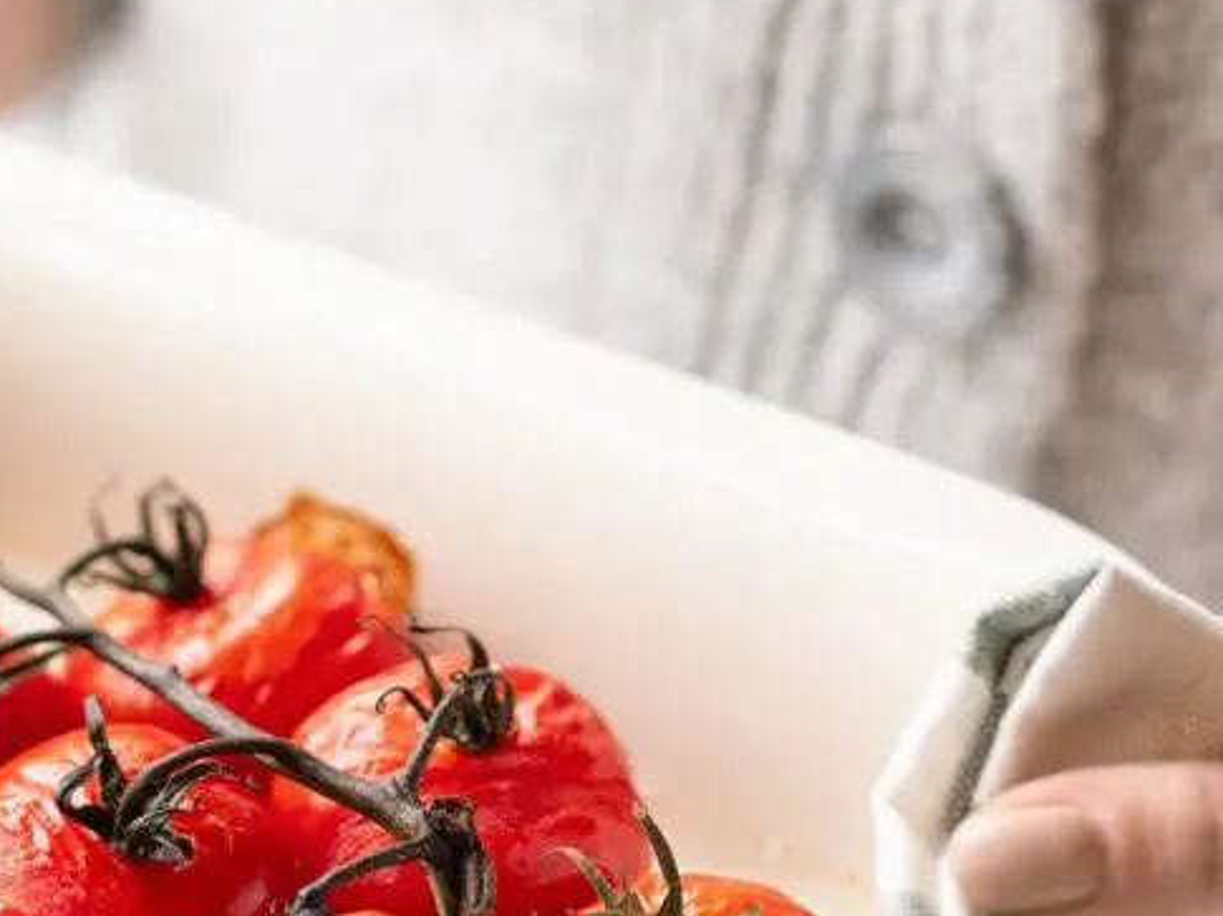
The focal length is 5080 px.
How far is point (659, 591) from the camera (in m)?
0.583
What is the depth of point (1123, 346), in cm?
64.3
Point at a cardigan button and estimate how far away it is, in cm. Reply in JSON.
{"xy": [926, 233], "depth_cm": 64.0}
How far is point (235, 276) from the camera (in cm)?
60.2
